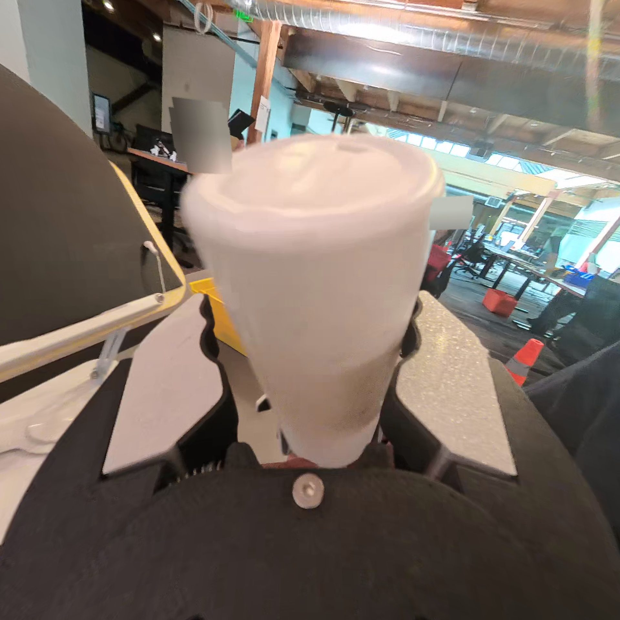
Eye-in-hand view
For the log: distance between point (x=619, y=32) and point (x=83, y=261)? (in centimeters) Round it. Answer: About 484 centimeters.
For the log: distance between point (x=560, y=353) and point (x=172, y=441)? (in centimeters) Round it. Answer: About 301 centimeters.
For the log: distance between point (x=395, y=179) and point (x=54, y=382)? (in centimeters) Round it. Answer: About 53 centimeters.
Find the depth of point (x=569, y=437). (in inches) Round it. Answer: Its depth is about 12 inches.
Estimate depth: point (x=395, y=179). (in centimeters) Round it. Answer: Roughly 7 centimeters from the viewpoint.
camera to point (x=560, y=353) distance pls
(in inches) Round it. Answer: The depth is 85 inches.
